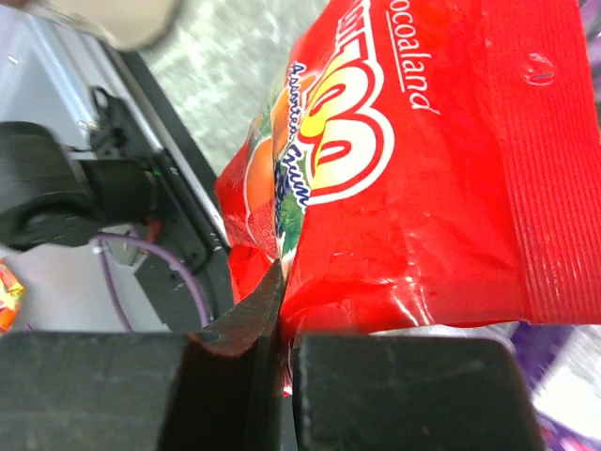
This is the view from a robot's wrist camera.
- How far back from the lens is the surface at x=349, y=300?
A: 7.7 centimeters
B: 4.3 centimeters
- A: 7.7 centimeters
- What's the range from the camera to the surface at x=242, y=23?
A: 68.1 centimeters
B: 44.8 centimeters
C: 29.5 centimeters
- C: 29.5 centimeters
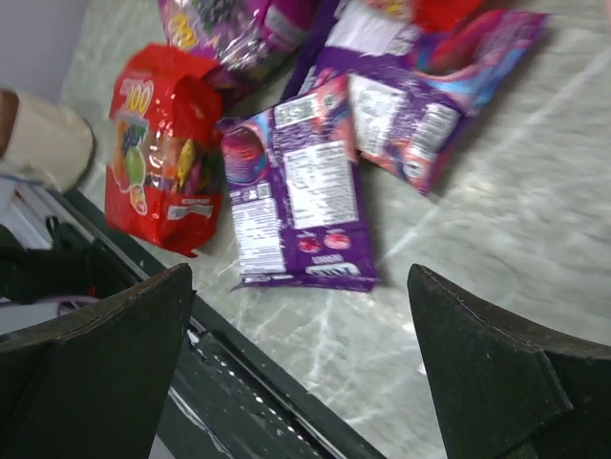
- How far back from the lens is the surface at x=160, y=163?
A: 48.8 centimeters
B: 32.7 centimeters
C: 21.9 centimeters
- B: 32.7 centimeters
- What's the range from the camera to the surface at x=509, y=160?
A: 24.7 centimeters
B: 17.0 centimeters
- A: 24.7 centimeters
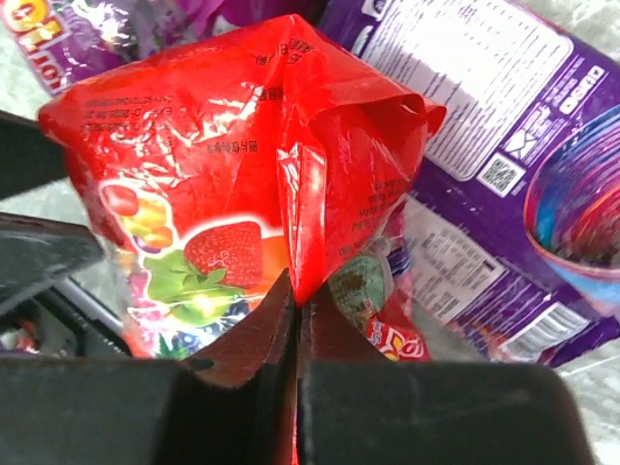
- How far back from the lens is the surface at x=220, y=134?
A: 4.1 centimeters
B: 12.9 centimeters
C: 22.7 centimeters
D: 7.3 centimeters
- B: 12.9 centimeters
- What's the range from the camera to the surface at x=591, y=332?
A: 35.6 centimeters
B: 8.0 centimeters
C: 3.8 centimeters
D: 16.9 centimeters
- D: 16.9 centimeters
